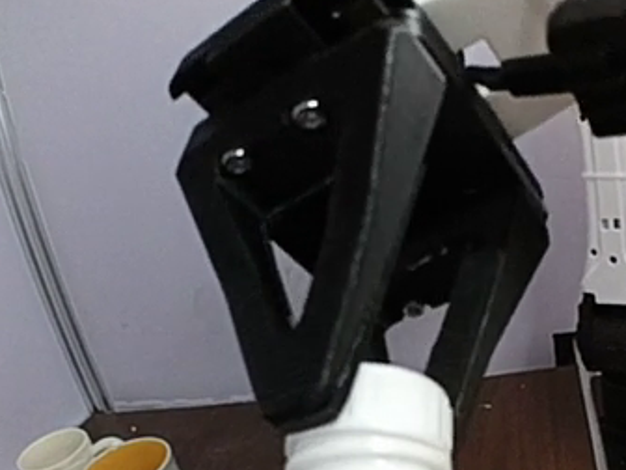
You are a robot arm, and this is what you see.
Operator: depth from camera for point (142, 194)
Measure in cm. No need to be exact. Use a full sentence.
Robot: The estimated depth of point (142, 194) from the camera is 85 cm.
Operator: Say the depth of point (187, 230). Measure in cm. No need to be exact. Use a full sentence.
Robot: Point (187, 230) sits 85 cm from the camera.
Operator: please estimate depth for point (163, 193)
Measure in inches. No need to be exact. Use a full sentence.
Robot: The camera is separated from point (163, 193) by 33 in.
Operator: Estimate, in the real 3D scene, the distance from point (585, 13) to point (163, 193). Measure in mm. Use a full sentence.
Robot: The direct distance between point (585, 13) and point (163, 193) works out to 769 mm.
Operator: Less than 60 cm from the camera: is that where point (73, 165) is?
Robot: No
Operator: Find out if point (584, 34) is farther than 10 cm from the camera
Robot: Yes
